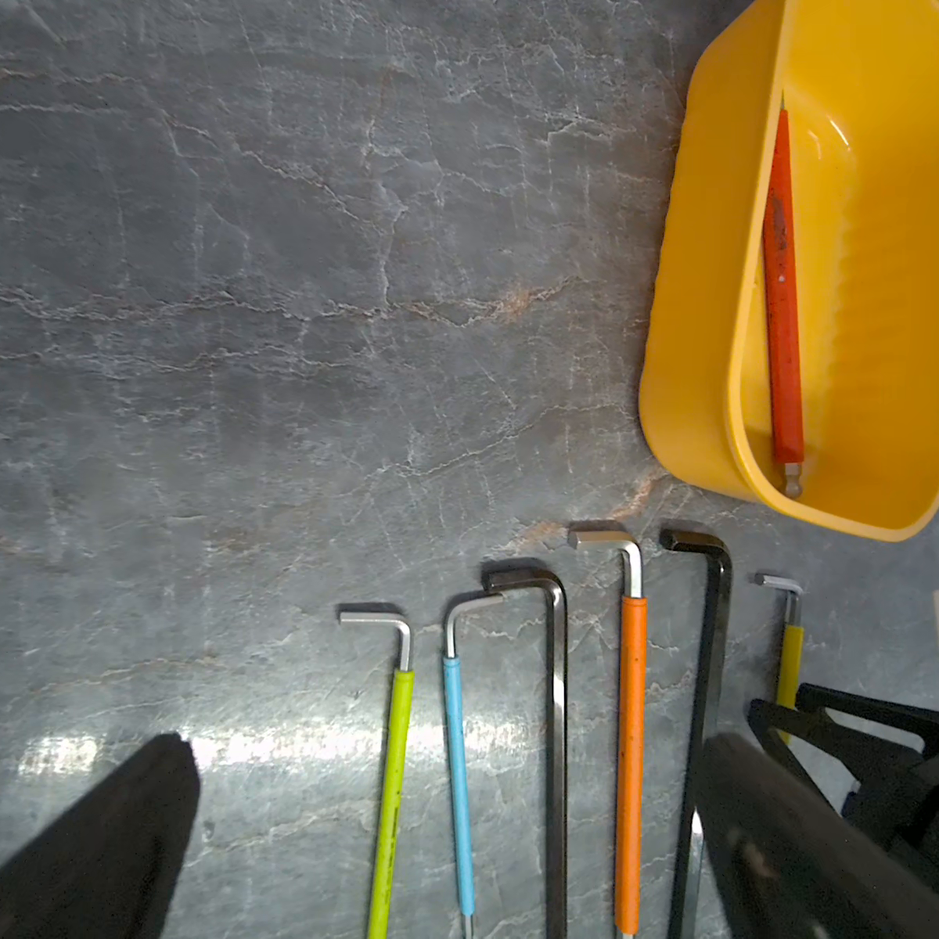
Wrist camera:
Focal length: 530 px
**Question:** Operator question: how far should I jog the arm left/right and up/down to center on the yellow storage box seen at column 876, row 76? Report lengths in mm. Leave out the unit. Use signs: + is right and up.
**Answer:** [237, 134]

**Question:** What's the approach-axis offset to the yellow storage box from the fingertips? Report lengths in mm. Leave out the unit.
**Answer:** 279

